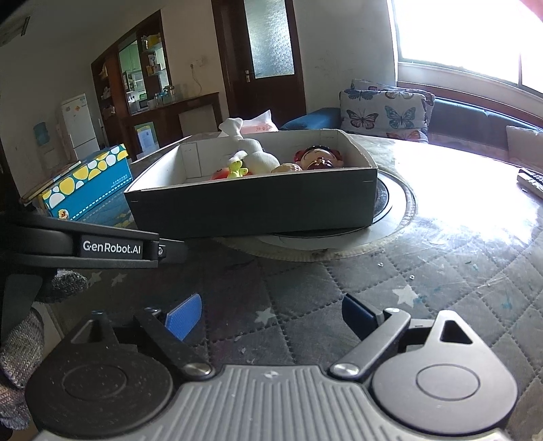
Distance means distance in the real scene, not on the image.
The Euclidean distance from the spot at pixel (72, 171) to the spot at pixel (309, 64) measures 1.973m.
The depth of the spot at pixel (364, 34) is 1.380m.
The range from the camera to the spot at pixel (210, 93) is 2.321m.
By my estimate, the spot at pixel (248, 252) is 0.257m from the camera.
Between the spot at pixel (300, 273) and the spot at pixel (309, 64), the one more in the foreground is the spot at pixel (300, 273).
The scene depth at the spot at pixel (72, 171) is 0.372m.
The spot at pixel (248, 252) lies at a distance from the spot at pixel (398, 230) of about 0.166m.
